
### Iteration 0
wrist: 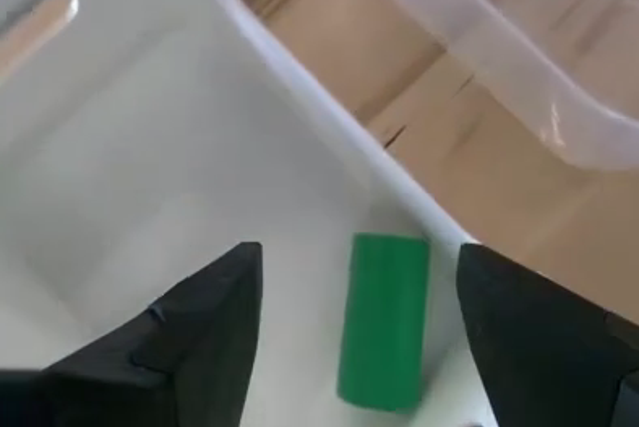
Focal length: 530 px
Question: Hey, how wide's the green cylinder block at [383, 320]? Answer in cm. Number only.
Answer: 3.0


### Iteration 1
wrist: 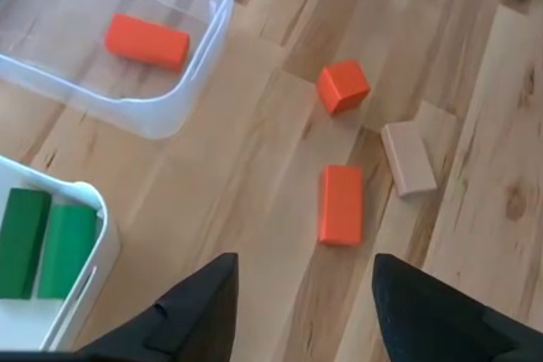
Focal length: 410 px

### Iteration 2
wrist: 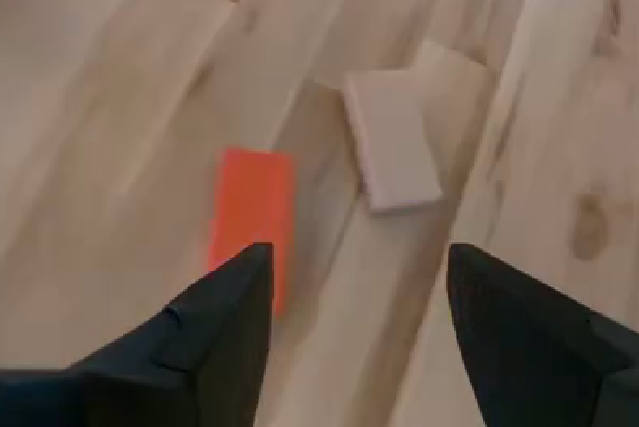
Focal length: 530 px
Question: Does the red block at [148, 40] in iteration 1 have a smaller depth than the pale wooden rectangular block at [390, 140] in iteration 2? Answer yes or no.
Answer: no

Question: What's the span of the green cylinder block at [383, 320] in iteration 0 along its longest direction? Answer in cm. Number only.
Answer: 6.4

